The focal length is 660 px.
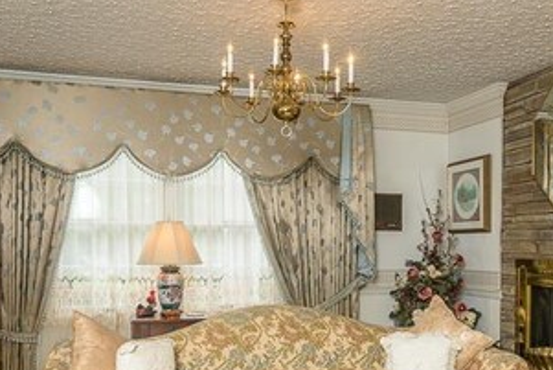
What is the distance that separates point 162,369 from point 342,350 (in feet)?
3.31

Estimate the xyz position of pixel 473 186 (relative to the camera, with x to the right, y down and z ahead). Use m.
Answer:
(1.66, 0.02, 5.51)

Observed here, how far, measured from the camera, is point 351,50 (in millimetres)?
4364

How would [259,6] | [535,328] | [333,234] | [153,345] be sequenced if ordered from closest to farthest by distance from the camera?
[153,345] → [259,6] → [535,328] → [333,234]

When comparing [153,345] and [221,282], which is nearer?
[153,345]

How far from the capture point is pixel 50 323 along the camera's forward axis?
16.4ft

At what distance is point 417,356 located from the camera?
10.9 feet

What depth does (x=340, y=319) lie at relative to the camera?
3.63m

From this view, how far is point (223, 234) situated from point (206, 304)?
0.59 m

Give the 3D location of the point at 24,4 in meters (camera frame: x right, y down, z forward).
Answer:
(-1.34, -0.94, 3.71)

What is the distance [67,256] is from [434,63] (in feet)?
10.1

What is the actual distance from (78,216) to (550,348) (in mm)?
3591

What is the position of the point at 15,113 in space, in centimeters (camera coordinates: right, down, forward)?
(-189, -50, 497)

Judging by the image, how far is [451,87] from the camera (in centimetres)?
537

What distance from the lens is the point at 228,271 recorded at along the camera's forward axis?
5.38m

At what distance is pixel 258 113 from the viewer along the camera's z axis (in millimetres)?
5455

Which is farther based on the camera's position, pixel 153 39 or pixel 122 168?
pixel 122 168

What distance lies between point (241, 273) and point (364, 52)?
6.76 ft

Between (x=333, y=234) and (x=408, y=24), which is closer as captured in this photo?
(x=408, y=24)

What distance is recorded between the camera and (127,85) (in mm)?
5275

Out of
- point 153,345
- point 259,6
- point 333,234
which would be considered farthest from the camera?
point 333,234

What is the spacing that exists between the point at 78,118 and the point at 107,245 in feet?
3.21

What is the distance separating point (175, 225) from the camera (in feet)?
15.5
